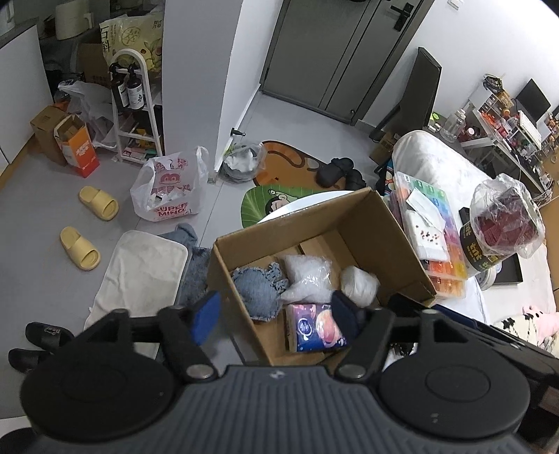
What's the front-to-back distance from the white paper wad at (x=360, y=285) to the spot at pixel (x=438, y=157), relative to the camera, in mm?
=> 764mm
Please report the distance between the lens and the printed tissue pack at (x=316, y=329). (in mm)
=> 261mm
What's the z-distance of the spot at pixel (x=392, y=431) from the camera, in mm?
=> 37mm
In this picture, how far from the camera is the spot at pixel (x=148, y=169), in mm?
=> 785mm
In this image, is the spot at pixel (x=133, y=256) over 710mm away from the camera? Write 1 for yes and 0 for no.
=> 1
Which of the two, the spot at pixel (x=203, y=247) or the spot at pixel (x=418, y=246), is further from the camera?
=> The spot at pixel (x=203, y=247)
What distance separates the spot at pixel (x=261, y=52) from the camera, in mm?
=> 1178mm
